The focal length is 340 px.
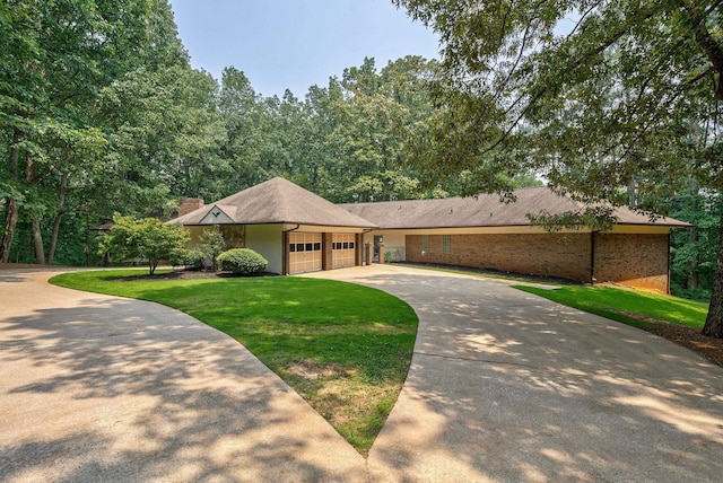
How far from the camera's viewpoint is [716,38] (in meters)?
7.11

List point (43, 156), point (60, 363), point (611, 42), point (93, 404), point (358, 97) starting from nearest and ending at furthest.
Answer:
point (93, 404) < point (60, 363) < point (611, 42) < point (43, 156) < point (358, 97)

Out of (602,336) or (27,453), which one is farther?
(602,336)

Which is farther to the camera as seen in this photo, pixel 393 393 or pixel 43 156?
pixel 43 156

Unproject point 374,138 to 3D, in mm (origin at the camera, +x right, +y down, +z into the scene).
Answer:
(1331, -10586, 35312)

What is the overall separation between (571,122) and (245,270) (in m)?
13.7

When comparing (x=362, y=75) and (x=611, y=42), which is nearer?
(x=611, y=42)

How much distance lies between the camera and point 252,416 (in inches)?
136

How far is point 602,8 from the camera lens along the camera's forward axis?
23.0ft

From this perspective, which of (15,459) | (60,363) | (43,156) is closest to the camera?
(15,459)

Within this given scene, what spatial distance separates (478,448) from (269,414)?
6.61 feet

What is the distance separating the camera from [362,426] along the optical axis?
3352 mm

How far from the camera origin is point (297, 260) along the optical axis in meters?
18.2

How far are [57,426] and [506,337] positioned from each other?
22.1 feet

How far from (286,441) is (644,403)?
4107 millimetres

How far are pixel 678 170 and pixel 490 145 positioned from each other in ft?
15.9

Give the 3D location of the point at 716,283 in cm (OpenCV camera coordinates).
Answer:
(745, 89, 723)

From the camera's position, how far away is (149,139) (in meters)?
23.2

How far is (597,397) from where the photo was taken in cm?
416

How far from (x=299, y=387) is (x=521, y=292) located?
10.9m

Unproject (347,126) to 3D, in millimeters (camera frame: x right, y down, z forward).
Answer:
(-1499, -12169, 36594)

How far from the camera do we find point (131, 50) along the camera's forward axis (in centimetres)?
1730

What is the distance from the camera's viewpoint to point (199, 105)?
33812 mm
